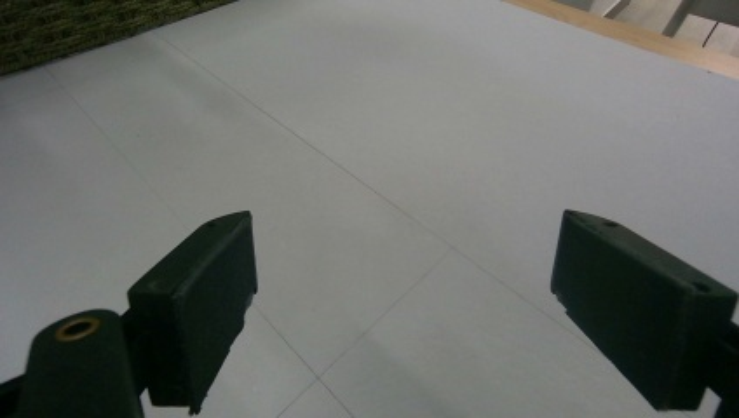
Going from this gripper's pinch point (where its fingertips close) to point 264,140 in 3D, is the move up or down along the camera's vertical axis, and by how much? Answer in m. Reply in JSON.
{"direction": "up", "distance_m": 0.052}

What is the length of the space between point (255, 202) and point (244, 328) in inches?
2.98

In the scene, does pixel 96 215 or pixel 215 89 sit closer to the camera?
pixel 96 215

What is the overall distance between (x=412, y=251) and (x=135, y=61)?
28.7 cm

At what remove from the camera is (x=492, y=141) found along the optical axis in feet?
0.849

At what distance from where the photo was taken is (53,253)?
196mm

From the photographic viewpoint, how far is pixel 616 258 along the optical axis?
7.5 cm

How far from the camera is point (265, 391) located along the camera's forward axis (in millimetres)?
156

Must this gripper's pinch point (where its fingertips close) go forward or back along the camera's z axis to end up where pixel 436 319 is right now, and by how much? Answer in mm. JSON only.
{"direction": "forward", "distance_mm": 64}

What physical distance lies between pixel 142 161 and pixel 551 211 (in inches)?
9.99

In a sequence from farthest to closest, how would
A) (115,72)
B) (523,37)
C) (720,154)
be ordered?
(523,37), (115,72), (720,154)

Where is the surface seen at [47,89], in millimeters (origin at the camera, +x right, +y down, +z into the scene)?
(-246, -91, 288)

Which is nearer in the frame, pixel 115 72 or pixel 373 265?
pixel 373 265

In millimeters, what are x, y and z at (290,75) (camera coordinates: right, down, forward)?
(-64, -107, 307)

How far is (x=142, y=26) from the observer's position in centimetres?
34.4

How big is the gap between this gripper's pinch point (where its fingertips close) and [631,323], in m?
0.060

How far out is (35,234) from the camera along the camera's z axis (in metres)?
0.203

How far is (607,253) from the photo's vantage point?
0.077 m

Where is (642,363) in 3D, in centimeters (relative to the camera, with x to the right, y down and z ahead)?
(5.0, 2.9, 6.9)

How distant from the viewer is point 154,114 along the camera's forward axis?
27.1 cm

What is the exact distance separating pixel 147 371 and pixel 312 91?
25.6 cm

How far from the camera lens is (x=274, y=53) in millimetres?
329

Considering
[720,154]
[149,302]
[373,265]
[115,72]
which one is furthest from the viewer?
[115,72]

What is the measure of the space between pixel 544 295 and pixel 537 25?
0.996 feet

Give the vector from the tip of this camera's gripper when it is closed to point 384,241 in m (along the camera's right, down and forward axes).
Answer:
(0.000, 0.011, 0.093)

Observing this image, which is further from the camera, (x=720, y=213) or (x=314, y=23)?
(x=314, y=23)

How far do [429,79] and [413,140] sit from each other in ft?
0.255
